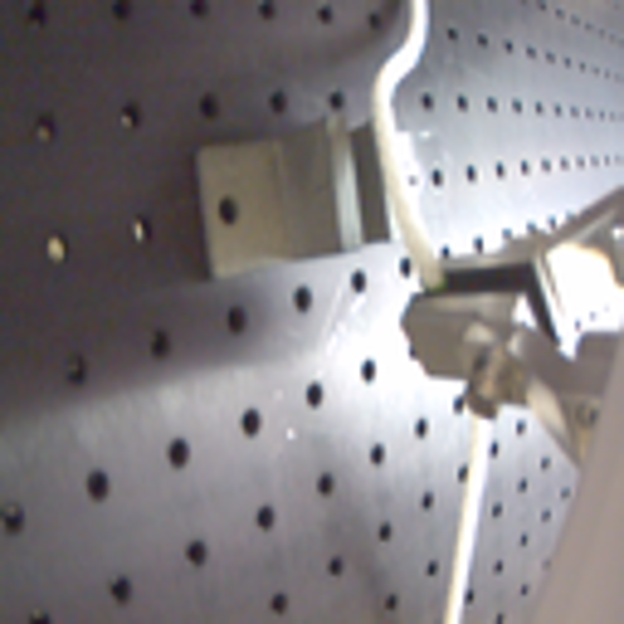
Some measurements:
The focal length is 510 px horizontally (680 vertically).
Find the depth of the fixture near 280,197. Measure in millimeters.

157 mm or so.

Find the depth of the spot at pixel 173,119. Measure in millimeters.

140 mm or so.

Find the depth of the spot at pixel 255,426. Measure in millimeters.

160 mm or so.

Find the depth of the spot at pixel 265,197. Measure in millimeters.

154 mm or so.

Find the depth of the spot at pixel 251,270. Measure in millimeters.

152 mm or so.

